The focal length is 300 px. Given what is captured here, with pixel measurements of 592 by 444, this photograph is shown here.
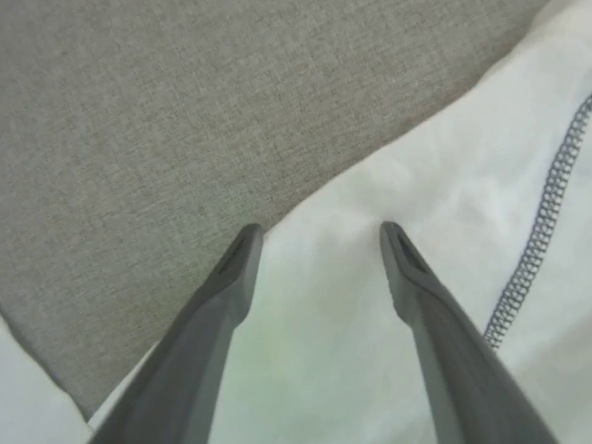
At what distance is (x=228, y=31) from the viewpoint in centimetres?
9.9

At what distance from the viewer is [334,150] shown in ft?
0.323

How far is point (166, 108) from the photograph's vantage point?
10.5 centimetres

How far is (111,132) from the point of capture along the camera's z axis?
0.109 metres

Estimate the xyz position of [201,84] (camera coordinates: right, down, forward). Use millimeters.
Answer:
(-32, -47, 102)

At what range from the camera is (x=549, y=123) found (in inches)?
3.53

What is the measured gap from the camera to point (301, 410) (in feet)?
0.368

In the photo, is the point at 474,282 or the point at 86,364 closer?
the point at 474,282

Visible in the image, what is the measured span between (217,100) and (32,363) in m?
0.138

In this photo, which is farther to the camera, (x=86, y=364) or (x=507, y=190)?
(x=86, y=364)

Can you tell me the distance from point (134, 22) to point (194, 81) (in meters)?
0.031

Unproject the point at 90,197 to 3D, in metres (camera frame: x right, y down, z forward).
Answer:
(-0.076, -0.009, 0.114)

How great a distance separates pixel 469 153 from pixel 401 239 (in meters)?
0.035

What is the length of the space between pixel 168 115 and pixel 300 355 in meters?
0.098

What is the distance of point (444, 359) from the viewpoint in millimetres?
62

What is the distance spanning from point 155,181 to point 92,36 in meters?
0.057

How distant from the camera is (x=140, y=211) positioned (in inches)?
4.38

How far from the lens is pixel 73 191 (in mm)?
115

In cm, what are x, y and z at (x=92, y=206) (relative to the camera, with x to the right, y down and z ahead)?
(-7.6, -0.6, 11.4)

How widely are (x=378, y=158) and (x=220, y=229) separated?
2.34 inches
